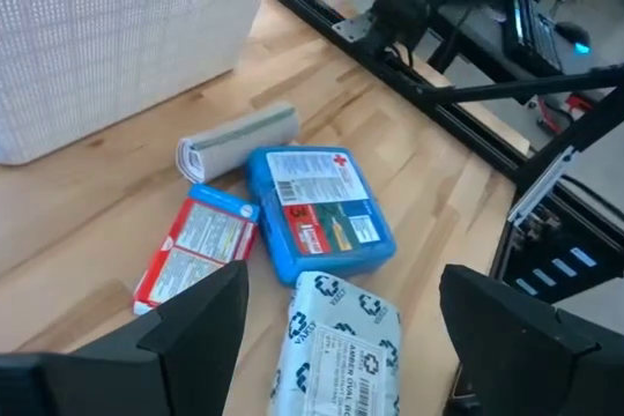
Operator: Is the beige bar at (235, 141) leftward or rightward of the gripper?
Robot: left
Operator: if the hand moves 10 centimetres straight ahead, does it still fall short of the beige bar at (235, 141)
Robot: yes
